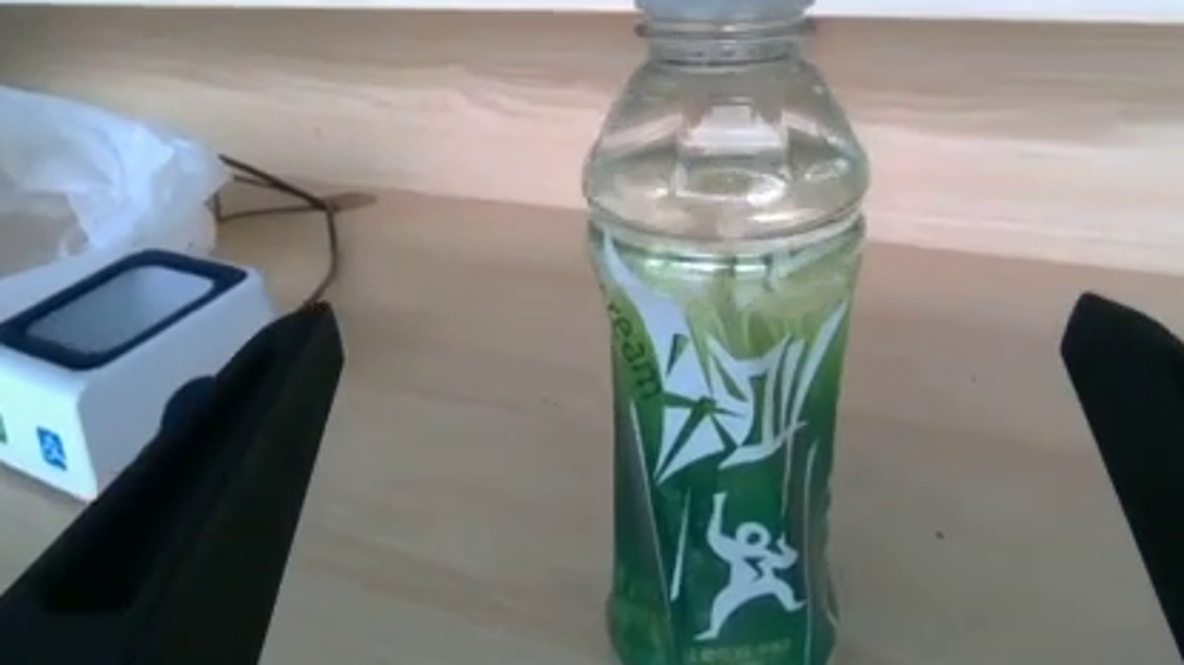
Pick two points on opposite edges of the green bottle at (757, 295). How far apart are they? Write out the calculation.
Actual size ≈ 5.9 cm
Opposite edges: (603, 295), (854, 295)
Size in the image = 854 − 603 = 251 px
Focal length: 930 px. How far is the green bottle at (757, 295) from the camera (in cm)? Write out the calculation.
Distance = focal length × actual size ÷ size in the image = 930 × 5.9 ÷ 251 = 21.9 cm
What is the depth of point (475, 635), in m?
0.322
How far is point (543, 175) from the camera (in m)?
0.708
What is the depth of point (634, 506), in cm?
24.9
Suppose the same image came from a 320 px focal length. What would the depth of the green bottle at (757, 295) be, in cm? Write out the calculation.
Distance = focal length × actual size ÷ size in the image = 320 × 5.9 ÷ 251 = 7.5 cm
